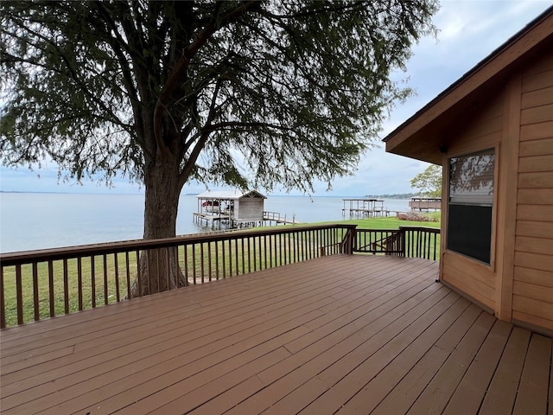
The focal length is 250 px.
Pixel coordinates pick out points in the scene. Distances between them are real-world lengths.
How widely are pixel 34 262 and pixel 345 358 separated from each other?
10.5ft

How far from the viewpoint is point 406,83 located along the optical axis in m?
4.39

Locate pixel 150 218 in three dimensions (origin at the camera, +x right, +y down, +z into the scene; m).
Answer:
(-2.25, 0.19, 4.41)

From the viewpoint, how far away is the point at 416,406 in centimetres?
150

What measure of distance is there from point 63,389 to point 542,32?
4627 mm

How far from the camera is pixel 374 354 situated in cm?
202

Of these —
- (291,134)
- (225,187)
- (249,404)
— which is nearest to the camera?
(249,404)

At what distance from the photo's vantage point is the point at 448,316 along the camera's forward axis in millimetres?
2771

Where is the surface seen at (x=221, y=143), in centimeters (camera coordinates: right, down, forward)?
(-120, -141, 537)

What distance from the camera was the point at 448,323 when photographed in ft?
8.50

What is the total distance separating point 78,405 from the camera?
4.95 feet

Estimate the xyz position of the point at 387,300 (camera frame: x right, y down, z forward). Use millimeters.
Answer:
(1449, 1212, 3207)

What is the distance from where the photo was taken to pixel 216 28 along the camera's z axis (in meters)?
2.79

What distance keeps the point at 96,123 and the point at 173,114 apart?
4.70 feet

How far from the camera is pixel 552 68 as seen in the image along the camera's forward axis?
227 centimetres

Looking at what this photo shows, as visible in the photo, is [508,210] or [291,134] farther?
[291,134]

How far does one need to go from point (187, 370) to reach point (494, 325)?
3.00 metres

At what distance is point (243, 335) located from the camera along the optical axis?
92.1 inches

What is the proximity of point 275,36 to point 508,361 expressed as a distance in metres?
4.75

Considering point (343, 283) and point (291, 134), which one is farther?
point (291, 134)

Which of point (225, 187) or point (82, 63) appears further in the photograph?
point (225, 187)

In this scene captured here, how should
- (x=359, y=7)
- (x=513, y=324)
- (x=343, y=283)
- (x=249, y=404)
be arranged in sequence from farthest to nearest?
(x=343, y=283)
(x=359, y=7)
(x=513, y=324)
(x=249, y=404)

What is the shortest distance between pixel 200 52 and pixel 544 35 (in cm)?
384
